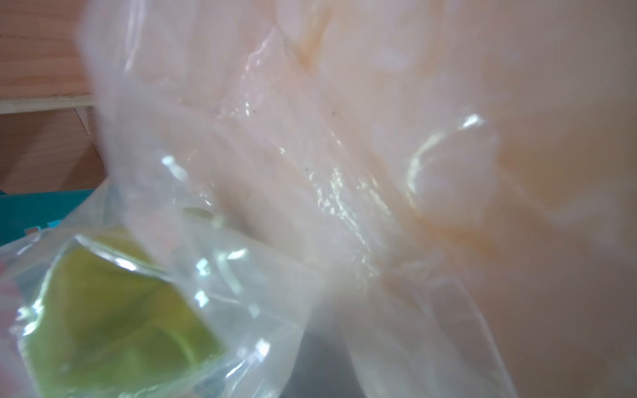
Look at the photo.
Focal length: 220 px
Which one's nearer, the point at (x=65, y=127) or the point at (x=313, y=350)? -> point at (x=313, y=350)
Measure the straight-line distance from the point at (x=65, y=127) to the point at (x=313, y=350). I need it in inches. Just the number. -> 23.4
